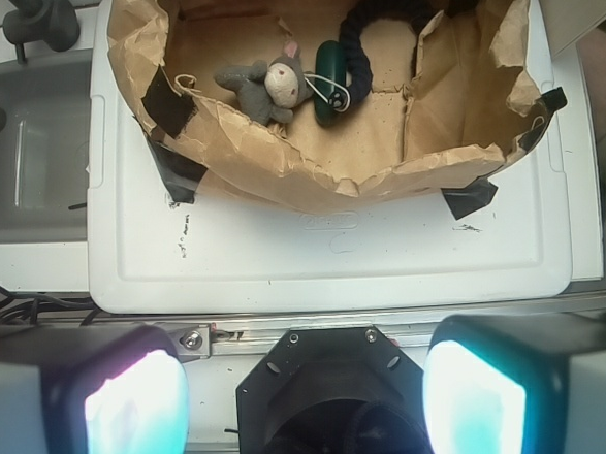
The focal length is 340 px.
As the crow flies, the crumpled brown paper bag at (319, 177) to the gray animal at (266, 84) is thirteen centimetres.
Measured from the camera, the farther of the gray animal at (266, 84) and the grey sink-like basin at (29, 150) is the grey sink-like basin.
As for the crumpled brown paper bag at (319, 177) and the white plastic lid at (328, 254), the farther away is the white plastic lid.
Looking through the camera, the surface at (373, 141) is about twenty-eight centimetres away.
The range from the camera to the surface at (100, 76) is twenty-eight centimetres.
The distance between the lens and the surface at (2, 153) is thirty-three centimetres.
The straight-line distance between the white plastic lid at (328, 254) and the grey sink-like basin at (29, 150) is thirty-five centimetres.
